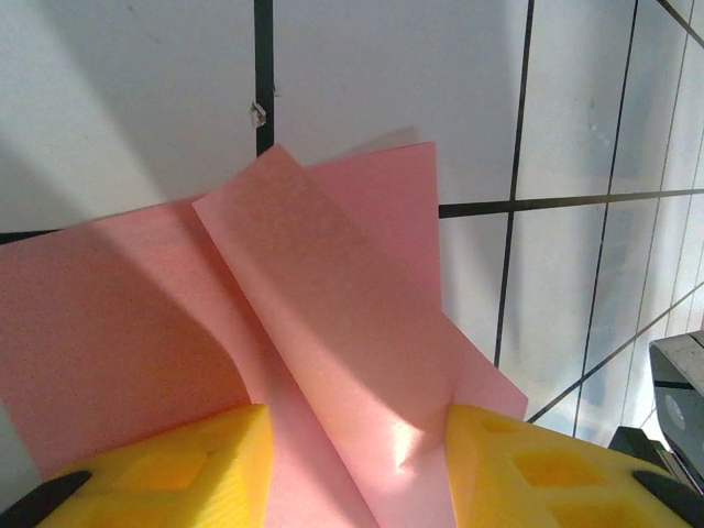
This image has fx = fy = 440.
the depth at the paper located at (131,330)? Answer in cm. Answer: 7.3 cm
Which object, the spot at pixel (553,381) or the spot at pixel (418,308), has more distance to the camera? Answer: the spot at pixel (553,381)
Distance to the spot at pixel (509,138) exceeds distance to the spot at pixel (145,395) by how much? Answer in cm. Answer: 6.8 cm
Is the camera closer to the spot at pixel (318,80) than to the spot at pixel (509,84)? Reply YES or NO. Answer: YES
